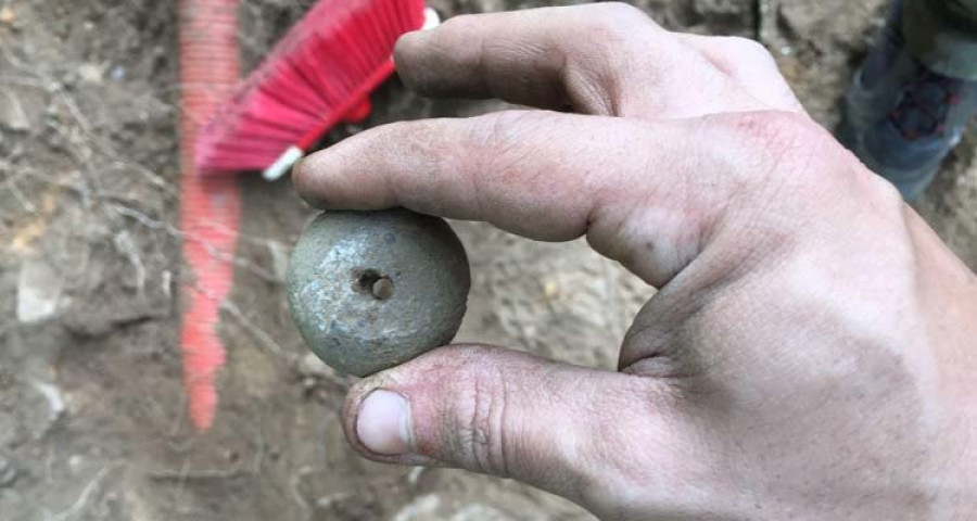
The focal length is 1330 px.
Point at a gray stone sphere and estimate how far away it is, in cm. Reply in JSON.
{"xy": [377, 288], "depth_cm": 25.8}
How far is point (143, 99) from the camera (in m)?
0.377
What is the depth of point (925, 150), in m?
0.376
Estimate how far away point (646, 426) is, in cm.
23.0
